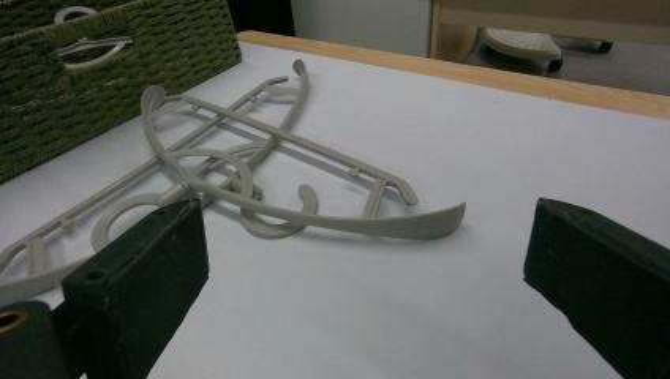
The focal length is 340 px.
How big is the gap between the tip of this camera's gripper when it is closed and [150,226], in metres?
0.062

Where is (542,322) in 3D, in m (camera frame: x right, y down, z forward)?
(0.121, 0.078, 0.197)

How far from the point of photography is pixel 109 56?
398 millimetres

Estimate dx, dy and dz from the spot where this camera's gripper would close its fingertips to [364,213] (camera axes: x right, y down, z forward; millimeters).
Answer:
(14, 13, 156)

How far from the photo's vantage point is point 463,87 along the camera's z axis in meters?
0.406

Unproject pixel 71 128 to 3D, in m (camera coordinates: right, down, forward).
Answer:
(-0.300, -0.069, 0.389)

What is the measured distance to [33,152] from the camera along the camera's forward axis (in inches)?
14.53

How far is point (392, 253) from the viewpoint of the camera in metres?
0.245

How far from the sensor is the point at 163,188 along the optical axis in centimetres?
32.7

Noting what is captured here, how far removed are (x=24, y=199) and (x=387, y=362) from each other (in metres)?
0.377

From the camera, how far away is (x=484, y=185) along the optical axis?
0.284 m

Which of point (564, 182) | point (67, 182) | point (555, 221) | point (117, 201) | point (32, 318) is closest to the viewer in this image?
point (32, 318)

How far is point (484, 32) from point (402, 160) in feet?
5.813

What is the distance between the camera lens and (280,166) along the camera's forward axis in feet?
1.090

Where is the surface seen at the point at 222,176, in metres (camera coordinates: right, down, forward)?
(-0.108, -0.013, 0.331)

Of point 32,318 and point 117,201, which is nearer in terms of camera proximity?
point 32,318

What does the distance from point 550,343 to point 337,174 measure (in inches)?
7.84

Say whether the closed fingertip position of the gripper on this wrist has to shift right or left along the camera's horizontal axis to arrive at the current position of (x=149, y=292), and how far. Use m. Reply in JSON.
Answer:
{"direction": "left", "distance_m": 0.045}

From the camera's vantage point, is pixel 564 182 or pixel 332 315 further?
pixel 564 182

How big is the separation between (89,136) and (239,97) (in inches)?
7.18

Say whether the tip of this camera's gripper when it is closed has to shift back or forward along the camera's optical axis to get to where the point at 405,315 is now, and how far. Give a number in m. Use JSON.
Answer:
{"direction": "forward", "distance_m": 0.098}

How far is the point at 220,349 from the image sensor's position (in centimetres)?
20.7

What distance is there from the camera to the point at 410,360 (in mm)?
191

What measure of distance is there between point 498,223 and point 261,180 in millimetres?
203

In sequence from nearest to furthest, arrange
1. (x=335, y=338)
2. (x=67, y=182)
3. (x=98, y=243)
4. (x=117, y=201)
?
(x=335, y=338), (x=98, y=243), (x=117, y=201), (x=67, y=182)

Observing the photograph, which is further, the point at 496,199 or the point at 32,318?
the point at 496,199

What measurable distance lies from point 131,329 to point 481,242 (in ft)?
0.757
